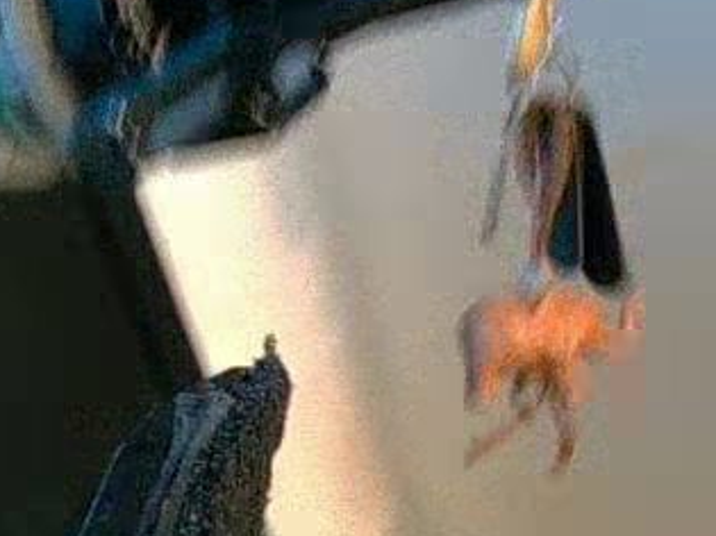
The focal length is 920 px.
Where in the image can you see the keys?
(560, 191)

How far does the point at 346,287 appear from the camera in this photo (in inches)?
33.20

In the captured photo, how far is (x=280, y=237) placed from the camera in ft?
2.67

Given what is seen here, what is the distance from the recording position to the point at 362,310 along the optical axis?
0.84m

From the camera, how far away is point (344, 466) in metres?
0.91

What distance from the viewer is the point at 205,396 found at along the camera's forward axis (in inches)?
3.87
